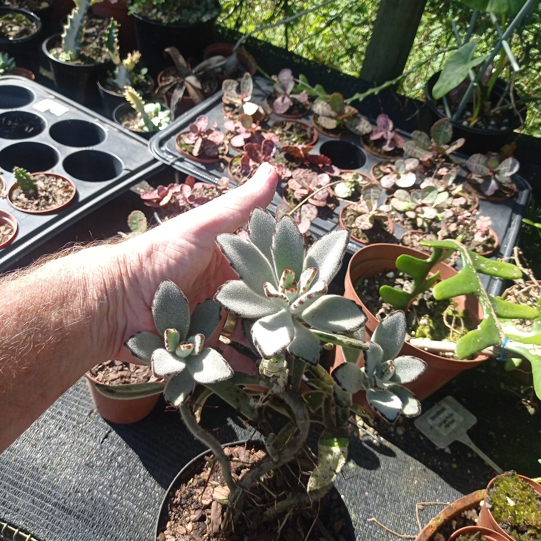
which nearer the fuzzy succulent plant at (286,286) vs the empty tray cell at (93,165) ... The fuzzy succulent plant
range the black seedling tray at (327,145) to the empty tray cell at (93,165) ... 23.8 centimeters
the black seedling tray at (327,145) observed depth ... 65.1 centimeters
